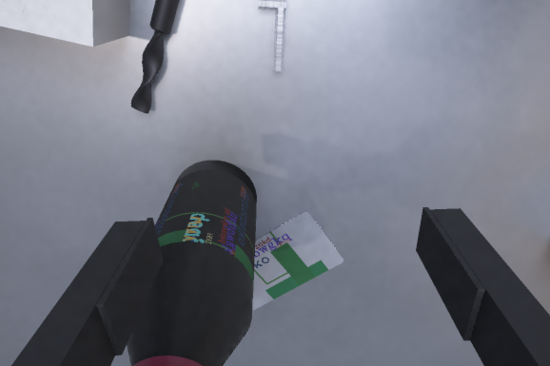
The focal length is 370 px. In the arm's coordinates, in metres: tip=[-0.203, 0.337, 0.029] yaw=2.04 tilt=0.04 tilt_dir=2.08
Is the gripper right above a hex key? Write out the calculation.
Hex key: pixel (279, 28)
Going straight down, the gripper lands at: (278, 123)
Gap right in the image ≈ 0.003 m
Gap up in the image ≈ 0.053 m
Image right, in the arm's axes = (cos(yaw), sin(yaw)) = (cos(2.04), sin(2.04)) = (-0.452, 0.892)
Image up, in the arm's axes = (-sin(yaw), cos(yaw)) = (-0.892, -0.452)
Move = gap right × image right + gap up × image up = 0.003 × (-0.452, 0.892) + 0.053 × (-0.892, -0.452) = (-0.049, -0.021) m
Target = tip + move = (-0.203, 0.337) + (-0.049, -0.021) = (-0.252, 0.316) m
Distance to move = √((-0.049)² + (-0.021)²) = 0.053 m
Lined up (within 0.02 m)? 0.053 ≥ 0.02, so no
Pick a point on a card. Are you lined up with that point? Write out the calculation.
Card: pixel (290, 258)
Going straight down, the gripper lands at: (278, 123)
Gap right in the image ≈ 0.005 m
Gap up in the image ≈ -0.101 m
Image right, in the arm's axes = (cos(yaw), sin(yaw)) = (cos(2.04), sin(2.04)) = (-0.452, 0.892)
Image up, in the arm's axes = (-sin(yaw), cos(yaw)) = (-0.892, -0.452)
Move = gap right × image right + gap up × image up = 0.005 × (-0.452, 0.892) + (-0.101) × (-0.892, -0.452) = (0.088, 0.050) m
Target = tip + move = (-0.203, 0.337) + (0.088, 0.050) = (-0.115, 0.387) m
Distance to move = √(0.088² + 0.050²) = 0.101 m
Lined up (within 0.02 m)? 0.101 ≥ 0.02, so no
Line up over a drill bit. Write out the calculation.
Drill bit: pixel (162, 28)
Going straight down, the gripper lands at: (278, 123)
Gap right in the image ≈ -0.055 m
Gap up in the image ≈ 0.056 m
Image right, in the arm's axes = (cos(yaw), sin(yaw)) = (cos(2.04), sin(2.04)) = (-0.452, 0.892)
Image up, in the arm's axes = (-sin(yaw), cos(yaw)) = (-0.892, -0.452)
Move = gap right × image right + gap up × image up = -0.055 × (-0.452, 0.892) + 0.056 × (-0.892, -0.452) = (-0.025, -0.074) m
Target = tip + move = (-0.203, 0.337) + (-0.025, -0.074) = (-0.228, 0.263) m
Distance to move = √((-0.025)² + (-0.074)²) = 0.078 m
Lined up before moving (within 0.02 m)? 0.078 ≥ 0.02, so no
